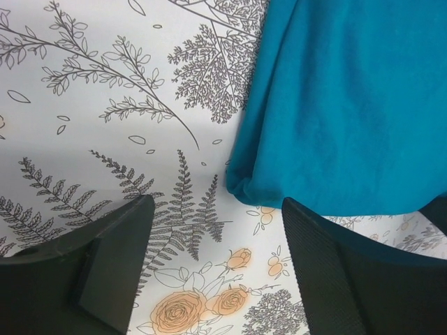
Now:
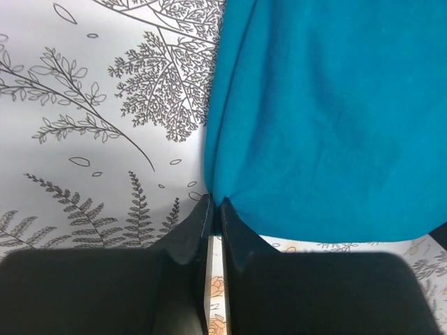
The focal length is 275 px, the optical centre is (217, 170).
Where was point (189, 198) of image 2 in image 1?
[226, 175]
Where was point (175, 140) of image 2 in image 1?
[218, 122]
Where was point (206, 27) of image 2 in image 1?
[250, 22]
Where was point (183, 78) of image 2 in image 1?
[228, 66]
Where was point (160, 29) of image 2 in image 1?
[213, 23]
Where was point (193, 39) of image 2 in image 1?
[239, 32]
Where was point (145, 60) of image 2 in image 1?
[199, 49]
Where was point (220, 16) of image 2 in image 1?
[262, 13]
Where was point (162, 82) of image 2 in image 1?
[211, 70]
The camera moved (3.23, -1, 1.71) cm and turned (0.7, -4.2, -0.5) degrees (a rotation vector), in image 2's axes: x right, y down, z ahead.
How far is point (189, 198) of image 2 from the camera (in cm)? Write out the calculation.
Match in image 1: (226, 175)
Lens distortion: small
Without the rotation = (226, 175) rotated by (-0.7, 4.2, 0.5) degrees = (246, 179)
Shift in x = 246 - 189 = 57 px
Pixels from centre = 246 - 217 = 29 px
Depth = (focal length × move right - pixels from centre × move ahead) / shift = (275 × 3.23 - 29 × 1.71) / 57 = (888.25 - 49.59) / 57 = 838.66 / 57 = 14.7 cm
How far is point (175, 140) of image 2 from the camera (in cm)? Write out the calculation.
Match in image 1: (218, 122)
Lens distortion: small
Without the rotation = (218, 122) rotated by (-0.7, 4.2, 0.5) degrees = (239, 125)
Shift in x = 239 - 175 = 64 px
Pixels from centre = 239 - 217 = 22 px
Depth = (focal length × move right - pixels from centre × move ahead) / shift = (275 × 3.23 - 22 × 1.71) / 64 = (888.25 - 37.62) / 64 = 850.63 / 64 = 13.3 cm
